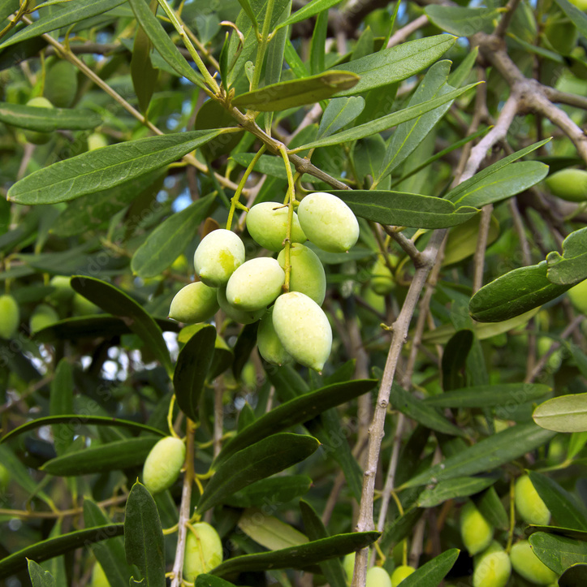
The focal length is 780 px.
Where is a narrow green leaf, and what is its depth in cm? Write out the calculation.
Pixel: (105, 168)
Opposite edges: (9, 197), (220, 132)
Span in the image = √((220 - 9)² + (197 - 132)²) = 221 px
Actual span ≈ 6.2 cm
Distance from the camera = focal length · actual span / span in the image = 780 · 6.2 / 221 = 21.9 cm
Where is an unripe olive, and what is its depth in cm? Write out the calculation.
Pixel: (303, 329)
Opposite edges: (284, 294), (322, 368)
Span in the image = √((322 - 284)² + (368 - 294)²) = 83 px
Actual span ≈ 2.2 cm
Distance from the camera = focal length · actual span / span in the image = 780 · 2.2 / 83 = 20.7 cm
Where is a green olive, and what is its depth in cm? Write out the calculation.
Pixel: (164, 464)
Opposite edges: (150, 492), (176, 438)
Span in the image = √((176 - 150)² + (492 - 438)²) = 60 px
Actual span ≈ 2.1 cm
Distance from the camera = focal length · actual span / span in the image = 780 · 2.1 / 60 = 27.3 cm
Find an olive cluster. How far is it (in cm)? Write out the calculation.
Pixel: (269, 278)
Opposite edges: (190, 323), (347, 206)
Span in the image = √((347 - 190)² + (323 - 206)²) = 196 px
Actual span ≈ 5.4 cm
Distance from the camera = focal length · actual span / span in the image = 780 · 5.4 / 196 = 21.5 cm
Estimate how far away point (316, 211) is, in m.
0.208
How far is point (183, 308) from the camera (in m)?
0.233
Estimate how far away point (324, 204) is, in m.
0.208
